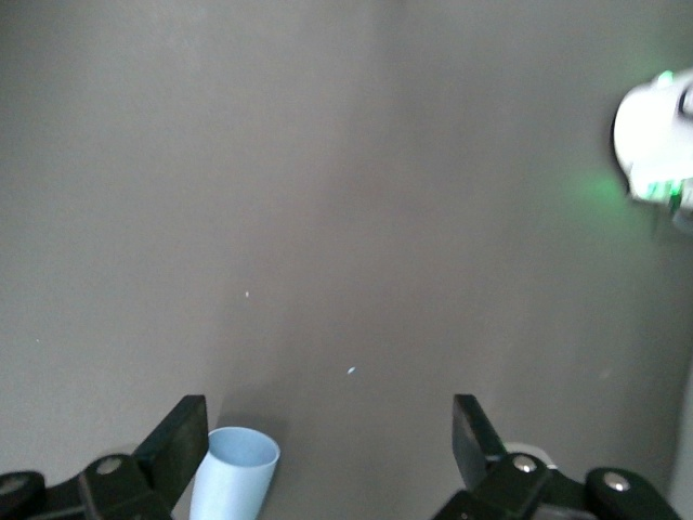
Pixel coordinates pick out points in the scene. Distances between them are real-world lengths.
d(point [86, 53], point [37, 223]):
17.9 cm
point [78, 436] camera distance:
42.4 cm
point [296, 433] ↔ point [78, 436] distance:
22.5 cm
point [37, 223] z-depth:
41.2 cm
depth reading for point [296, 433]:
48.8 cm
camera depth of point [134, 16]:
43.5 cm
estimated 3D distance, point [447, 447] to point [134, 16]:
62.2 cm
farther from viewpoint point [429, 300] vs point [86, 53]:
point [429, 300]
